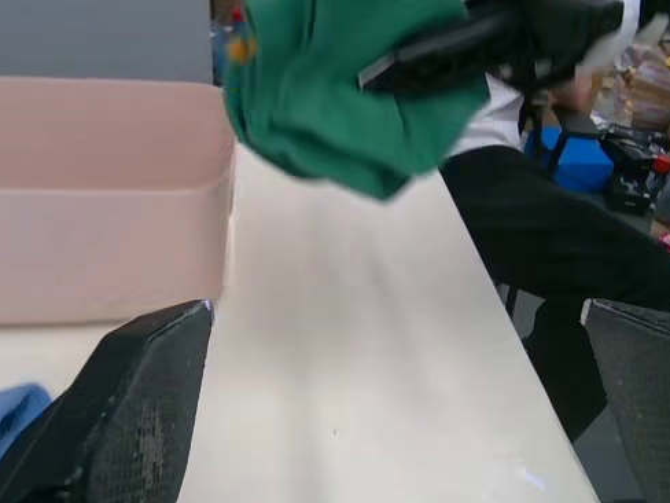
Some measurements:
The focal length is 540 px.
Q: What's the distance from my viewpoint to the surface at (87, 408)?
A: 2.4 in
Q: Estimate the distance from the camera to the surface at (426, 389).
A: 12.0 in
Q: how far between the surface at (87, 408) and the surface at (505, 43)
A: 9.2 in
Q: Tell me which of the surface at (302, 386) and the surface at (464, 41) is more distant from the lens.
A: The surface at (302, 386)
